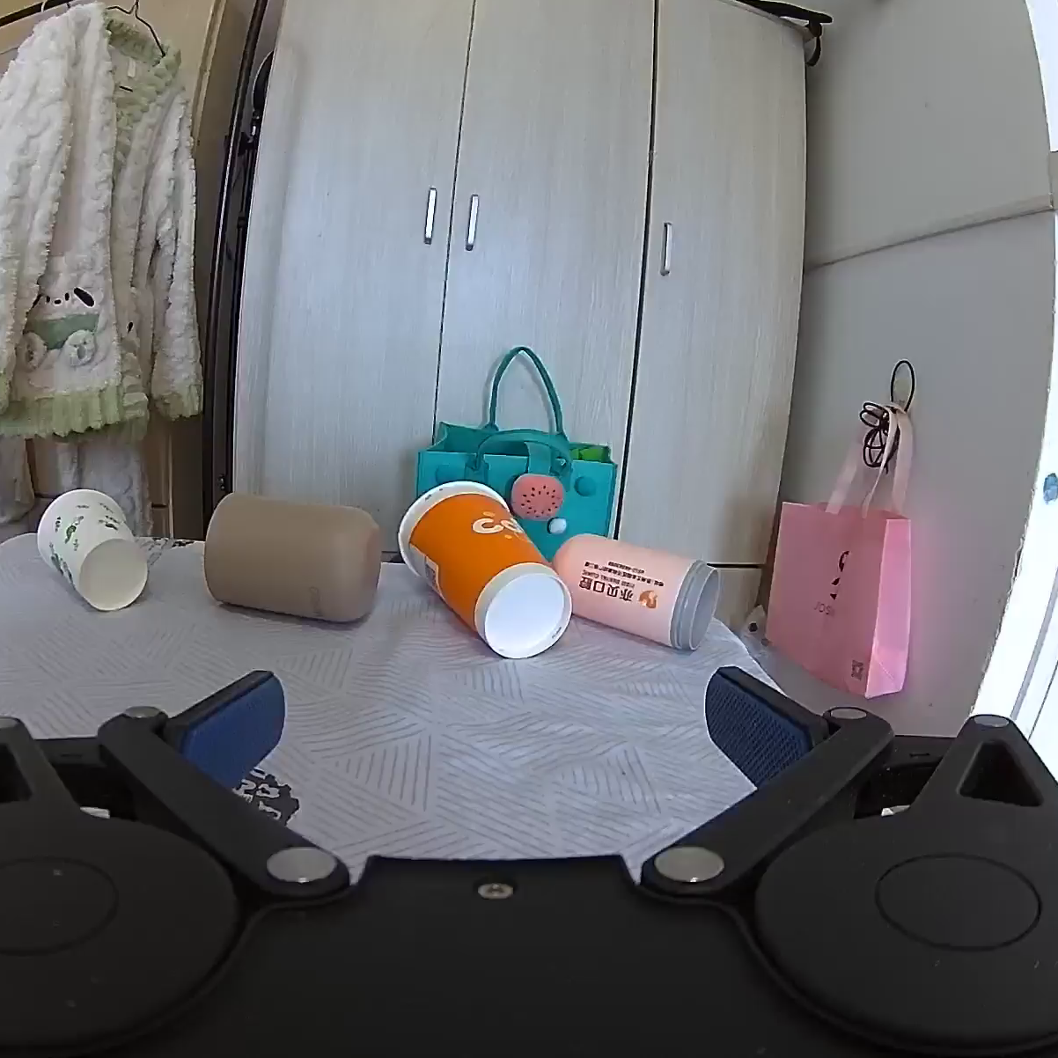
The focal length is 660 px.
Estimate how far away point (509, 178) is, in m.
1.031
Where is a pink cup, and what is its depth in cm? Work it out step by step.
Position in the image: (638, 588)
Edges: (621, 631), (644, 547)
Span in the image = √((644 − 621)² + (631 − 547)²) = 87 px
True span ≈ 5.9 cm
Distance from the camera = focal length × true span ÷ span in the image = 660 × 5.9 ÷ 87 = 44.8 cm
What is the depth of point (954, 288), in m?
0.734
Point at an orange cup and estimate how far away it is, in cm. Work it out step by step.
Position in the image: (486, 570)
Edges: (449, 607), (526, 533)
Span in the image = √((526 − 449)² + (607 − 533)²) = 107 px
True span ≈ 6.9 cm
Distance from the camera = focal length × true span ÷ span in the image = 660 × 6.9 ÷ 107 = 42.6 cm
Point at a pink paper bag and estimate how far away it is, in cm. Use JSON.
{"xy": [841, 601], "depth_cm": 90.6}
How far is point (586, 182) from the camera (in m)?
1.050
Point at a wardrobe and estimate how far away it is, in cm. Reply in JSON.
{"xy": [528, 267], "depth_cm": 107.8}
